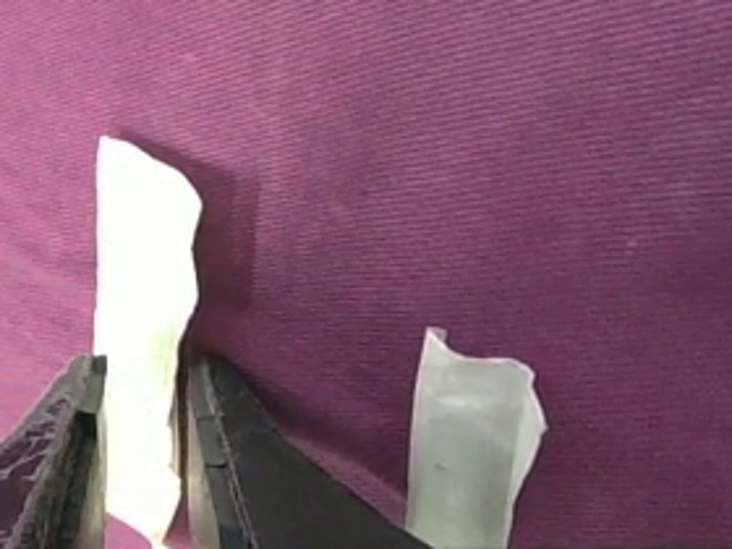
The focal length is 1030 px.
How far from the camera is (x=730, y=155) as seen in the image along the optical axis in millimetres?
102

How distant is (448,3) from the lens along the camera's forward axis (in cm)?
11.0

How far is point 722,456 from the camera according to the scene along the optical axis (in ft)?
0.371

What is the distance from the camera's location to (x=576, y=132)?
10.9cm

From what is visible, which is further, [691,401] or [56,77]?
[56,77]

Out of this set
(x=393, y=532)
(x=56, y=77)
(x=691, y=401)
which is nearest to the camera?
(x=393, y=532)

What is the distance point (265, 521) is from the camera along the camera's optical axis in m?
0.089

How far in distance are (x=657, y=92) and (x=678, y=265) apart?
17mm

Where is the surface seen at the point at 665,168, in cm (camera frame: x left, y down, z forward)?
(-2.8, -1.0, 10.6)

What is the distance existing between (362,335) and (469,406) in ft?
0.057

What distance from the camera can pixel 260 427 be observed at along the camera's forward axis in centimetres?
11.4

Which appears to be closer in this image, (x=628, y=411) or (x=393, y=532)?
(x=393, y=532)

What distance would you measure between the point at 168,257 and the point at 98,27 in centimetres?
3.3

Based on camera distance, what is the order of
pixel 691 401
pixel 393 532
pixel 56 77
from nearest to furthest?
pixel 393 532, pixel 691 401, pixel 56 77

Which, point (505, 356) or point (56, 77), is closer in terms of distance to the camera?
point (505, 356)

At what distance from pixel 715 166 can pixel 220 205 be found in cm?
6.1

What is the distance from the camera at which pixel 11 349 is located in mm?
170

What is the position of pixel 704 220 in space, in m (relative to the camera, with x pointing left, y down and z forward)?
(-0.032, -0.005, 0.105)

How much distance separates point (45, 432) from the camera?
108mm

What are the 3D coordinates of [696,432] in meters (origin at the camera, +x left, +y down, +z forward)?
(-0.033, 0.016, 0.113)

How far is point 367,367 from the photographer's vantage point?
133 millimetres

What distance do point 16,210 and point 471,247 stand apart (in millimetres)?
78

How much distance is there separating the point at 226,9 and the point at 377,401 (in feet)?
0.173
